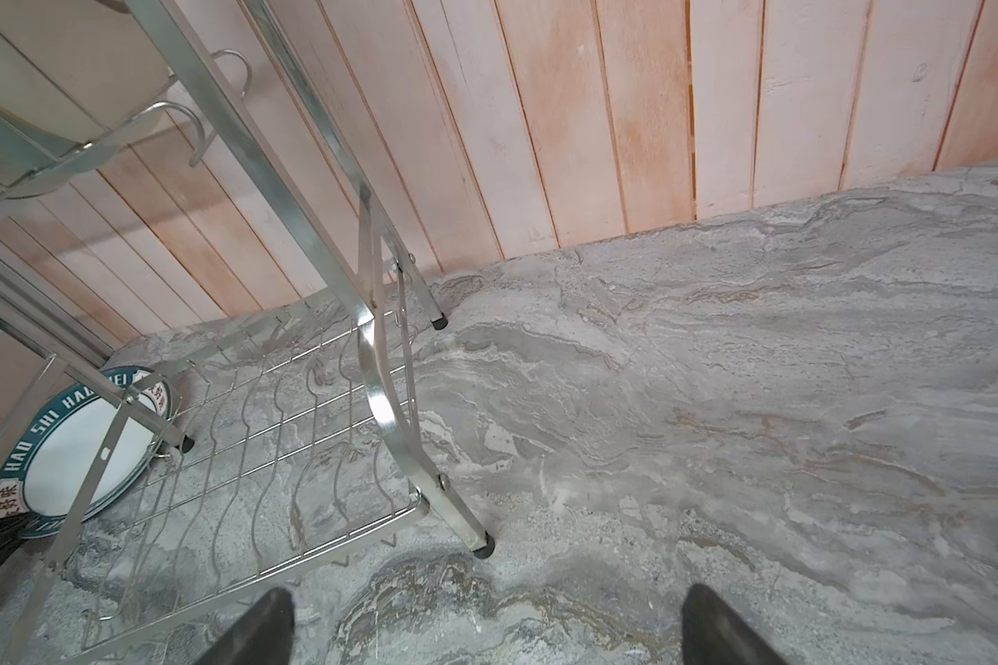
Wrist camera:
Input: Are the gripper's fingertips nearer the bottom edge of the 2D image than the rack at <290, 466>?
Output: Yes.
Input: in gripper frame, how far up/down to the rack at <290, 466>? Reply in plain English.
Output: The up/down offset of the rack at <290, 466> from the tool axis, in the end effector's frame, is 203 millimeters down.
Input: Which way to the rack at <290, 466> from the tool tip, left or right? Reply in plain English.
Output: Aligning the TCP with the rack at <290, 466> requires a shift to the left.
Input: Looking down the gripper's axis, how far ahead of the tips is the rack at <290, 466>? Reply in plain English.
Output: Counting only the direction the gripper points, the rack at <290, 466> is ahead of the jaw tips by 286 millimeters.
